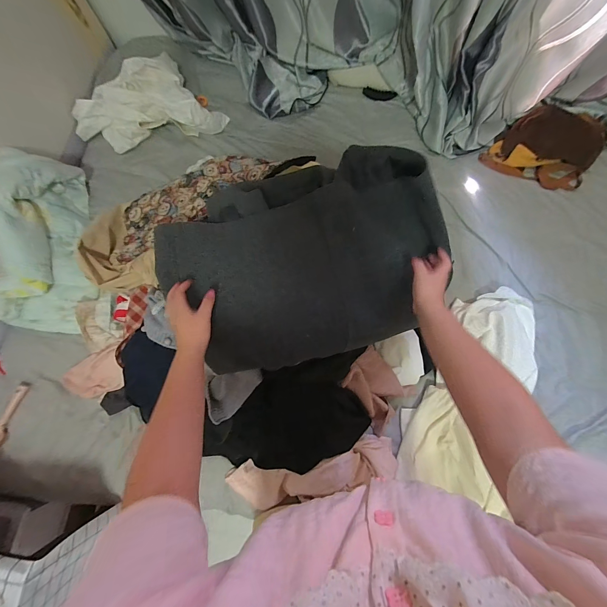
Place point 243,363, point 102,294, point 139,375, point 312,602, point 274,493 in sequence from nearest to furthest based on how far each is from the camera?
point 312,602
point 243,363
point 139,375
point 274,493
point 102,294

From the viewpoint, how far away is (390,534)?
0.235 m

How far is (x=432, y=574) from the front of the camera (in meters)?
0.181

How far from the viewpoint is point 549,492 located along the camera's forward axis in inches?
9.00

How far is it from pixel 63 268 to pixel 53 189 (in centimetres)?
21.8

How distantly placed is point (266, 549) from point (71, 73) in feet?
4.549

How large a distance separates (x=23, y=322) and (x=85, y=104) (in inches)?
26.49

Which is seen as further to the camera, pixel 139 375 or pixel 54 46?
pixel 54 46

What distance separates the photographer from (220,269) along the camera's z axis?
1.749 ft

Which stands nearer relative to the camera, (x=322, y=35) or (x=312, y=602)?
(x=312, y=602)

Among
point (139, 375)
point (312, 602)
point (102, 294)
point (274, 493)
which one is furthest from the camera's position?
point (102, 294)

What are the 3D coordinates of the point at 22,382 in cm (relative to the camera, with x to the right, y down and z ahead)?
(-76.5, 21.5, 78.4)

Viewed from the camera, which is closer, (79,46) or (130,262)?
(130,262)

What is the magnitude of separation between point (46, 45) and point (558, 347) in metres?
1.743

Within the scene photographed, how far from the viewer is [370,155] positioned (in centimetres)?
58.2

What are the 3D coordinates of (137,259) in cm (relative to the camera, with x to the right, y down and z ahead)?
(-38.4, -10.1, 66.6)

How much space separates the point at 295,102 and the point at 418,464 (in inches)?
46.37

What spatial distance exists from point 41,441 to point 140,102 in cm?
102.0

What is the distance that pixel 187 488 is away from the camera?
1.112ft

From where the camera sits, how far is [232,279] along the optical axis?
1.724 feet

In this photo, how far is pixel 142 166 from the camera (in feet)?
3.055

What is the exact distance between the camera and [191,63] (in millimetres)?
1002

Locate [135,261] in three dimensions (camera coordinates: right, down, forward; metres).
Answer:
(-0.392, -0.097, 0.671)
